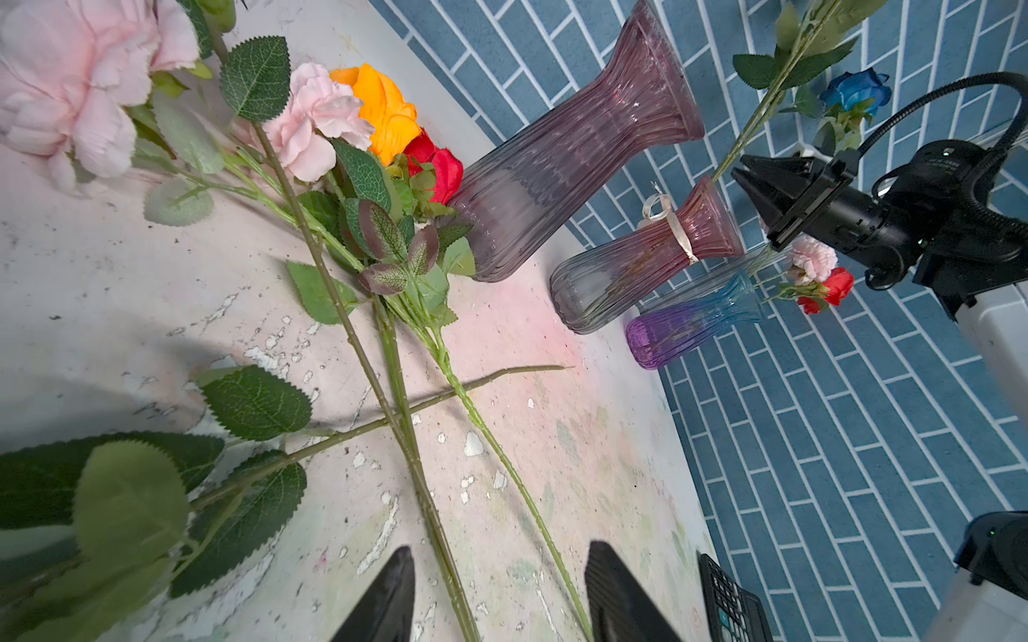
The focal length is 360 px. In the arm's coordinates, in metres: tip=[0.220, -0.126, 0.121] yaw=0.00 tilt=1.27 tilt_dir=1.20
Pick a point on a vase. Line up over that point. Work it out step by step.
Vase: pixel (522, 190)
Spot straight below the gripper: (288, 592)
Error right in the picture ≈ 0.063 m
Error up in the picture ≈ 0.268 m
Picture right, in the arm's axes = (cos(yaw), sin(yaw)) = (cos(0.00), sin(0.00)) = (1.000, 0.000)
Picture up, in the arm's axes = (-sin(yaw), cos(yaw)) = (0.000, 1.000)
Move = error right × picture right + error up × picture up = 0.063 × (1.000, 0.000) + 0.268 × (0.000, 1.000) = (0.063, 0.268) m
Target = tip + move = (0.220, -0.126) + (0.063, 0.268) = (0.283, 0.142) m
Distance to move = √(0.063² + 0.268²) = 0.275 m
Lined up before moving (within 0.02 m)? 0.275 ≥ 0.02, so no
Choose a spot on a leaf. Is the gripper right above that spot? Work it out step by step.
Leaf: pixel (255, 402)
Spot straight below the gripper: (288, 592)
Error right in the picture ≈ -0.047 m
Error up in the picture ≈ 0.055 m
Picture right, in the arm's axes = (cos(yaw), sin(yaw)) = (cos(0.00), sin(0.00)) = (1.000, 0.000)
Picture up, in the arm's axes = (-sin(yaw), cos(yaw)) = (0.000, 1.000)
Move = error right × picture right + error up × picture up = -0.047 × (1.000, 0.000) + 0.055 × (0.000, 1.000) = (-0.047, 0.055) m
Target = tip + move = (0.220, -0.126) + (-0.047, 0.055) = (0.173, -0.071) m
Distance to move = √((-0.047)² + 0.055²) = 0.072 m
Lined up (within 0.02 m)? 0.072 ≥ 0.02, so no
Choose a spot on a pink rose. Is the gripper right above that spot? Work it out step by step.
Pink rose: pixel (80, 50)
Spot straight below the gripper: (288, 592)
Error right in the picture ≈ -0.141 m
Error up in the picture ≈ 0.139 m
Picture right, in the arm's axes = (cos(yaw), sin(yaw)) = (cos(0.00), sin(0.00)) = (1.000, 0.000)
Picture up, in the arm's axes = (-sin(yaw), cos(yaw)) = (0.000, 1.000)
Move = error right × picture right + error up × picture up = -0.141 × (1.000, 0.000) + 0.139 × (0.000, 1.000) = (-0.141, 0.139) m
Target = tip + move = (0.220, -0.126) + (-0.141, 0.139) = (0.079, 0.013) m
Distance to move = √((-0.141)² + 0.139²) = 0.198 m
Lined up (within 0.02 m)? 0.198 ≥ 0.02, so no
